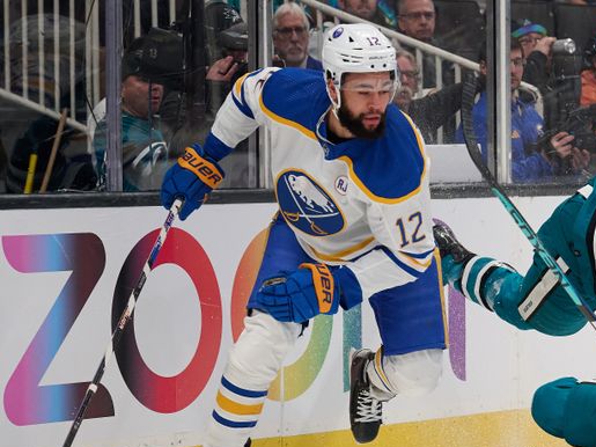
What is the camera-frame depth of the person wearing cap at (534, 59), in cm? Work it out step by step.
Edges: (535, 23), (527, 82)
True size across the line of sight ~ 19.2 cm
Apparent size = sqrt((535 - 527)**2 + (82 - 23)**2) = 60 px
Focal length ~ 3470 px
Distance = focal length * true size / apparent size = 3470 * 19.2 / 60 = 1110.4 cm
